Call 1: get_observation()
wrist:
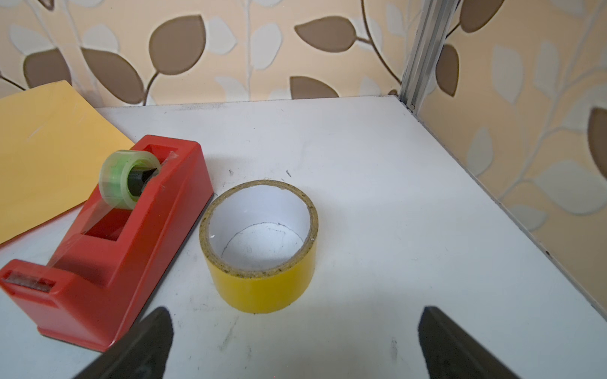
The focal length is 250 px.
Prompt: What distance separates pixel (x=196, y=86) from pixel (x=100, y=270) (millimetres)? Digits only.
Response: 372

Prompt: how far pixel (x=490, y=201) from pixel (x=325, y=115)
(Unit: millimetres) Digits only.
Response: 250

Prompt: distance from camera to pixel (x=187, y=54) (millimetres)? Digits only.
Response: 415

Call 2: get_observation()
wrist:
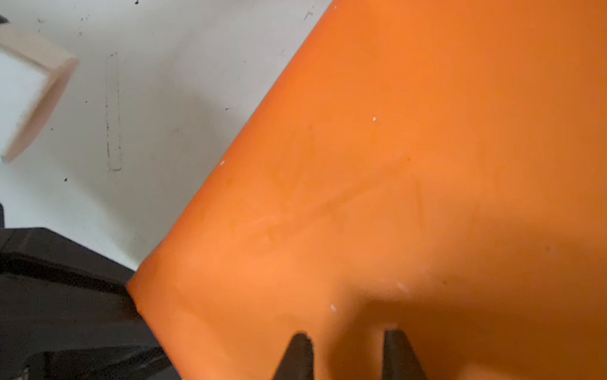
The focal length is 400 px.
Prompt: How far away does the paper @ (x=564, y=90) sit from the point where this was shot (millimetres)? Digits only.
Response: 89

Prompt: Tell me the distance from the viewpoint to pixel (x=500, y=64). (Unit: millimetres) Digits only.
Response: 96

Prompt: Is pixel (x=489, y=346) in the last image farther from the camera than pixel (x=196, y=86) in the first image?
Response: No.

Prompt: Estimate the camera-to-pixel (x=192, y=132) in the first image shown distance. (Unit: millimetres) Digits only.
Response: 363

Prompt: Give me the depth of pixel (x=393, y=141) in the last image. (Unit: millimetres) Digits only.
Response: 107

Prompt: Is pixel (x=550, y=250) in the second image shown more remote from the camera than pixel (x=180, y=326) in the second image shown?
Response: No.

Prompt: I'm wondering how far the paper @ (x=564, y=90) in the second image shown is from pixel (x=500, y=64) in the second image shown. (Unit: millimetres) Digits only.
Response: 16

